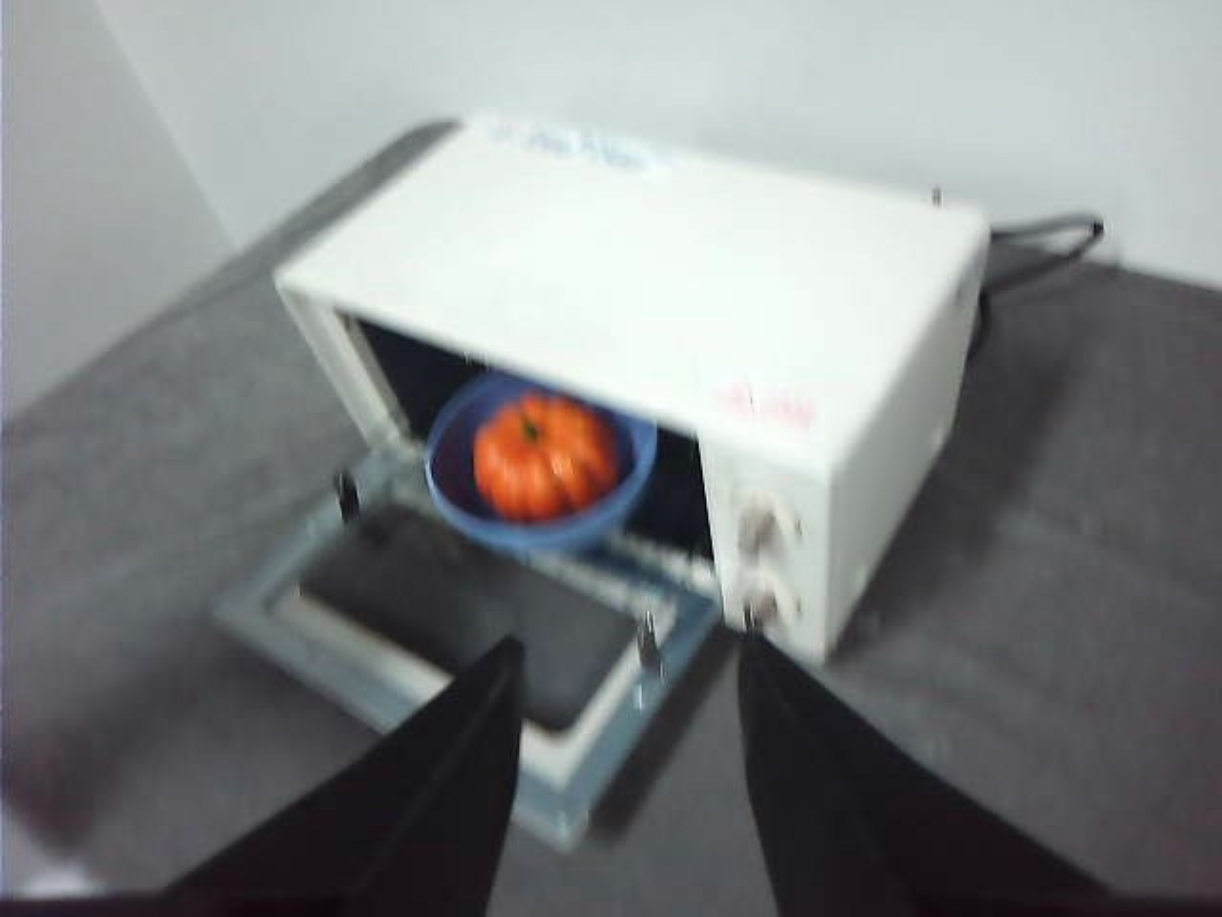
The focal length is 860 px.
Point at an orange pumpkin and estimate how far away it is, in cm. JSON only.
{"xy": [545, 449], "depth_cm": 47.2}
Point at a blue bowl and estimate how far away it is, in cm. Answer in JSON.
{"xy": [461, 501], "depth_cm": 48.7}
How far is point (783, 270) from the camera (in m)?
0.442
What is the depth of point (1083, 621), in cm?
51.0
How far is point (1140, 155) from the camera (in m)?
0.626
